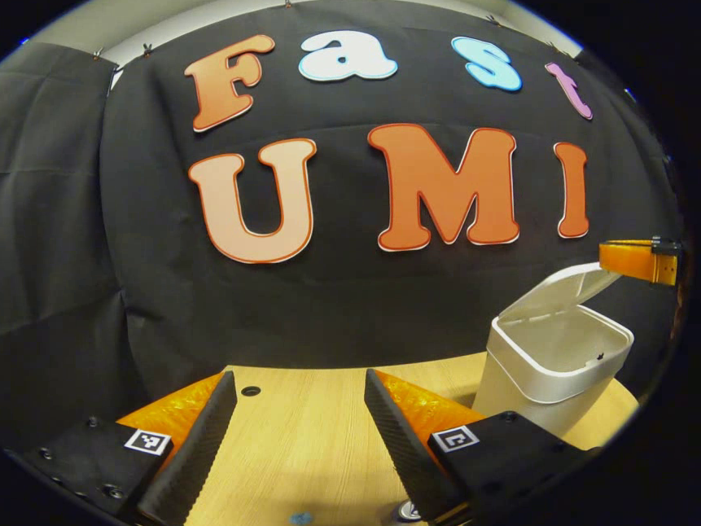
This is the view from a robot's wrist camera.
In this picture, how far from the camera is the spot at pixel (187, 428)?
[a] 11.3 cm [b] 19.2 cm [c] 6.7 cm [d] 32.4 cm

c

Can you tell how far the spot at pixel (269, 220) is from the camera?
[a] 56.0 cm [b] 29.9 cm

a

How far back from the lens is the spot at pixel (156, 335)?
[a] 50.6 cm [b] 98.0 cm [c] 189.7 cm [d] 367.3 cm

a

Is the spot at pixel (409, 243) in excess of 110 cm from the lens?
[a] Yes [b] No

b

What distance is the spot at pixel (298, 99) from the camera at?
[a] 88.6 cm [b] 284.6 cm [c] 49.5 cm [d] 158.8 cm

c

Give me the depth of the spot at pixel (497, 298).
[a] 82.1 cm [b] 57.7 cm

b

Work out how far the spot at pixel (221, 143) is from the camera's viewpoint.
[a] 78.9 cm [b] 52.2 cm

b

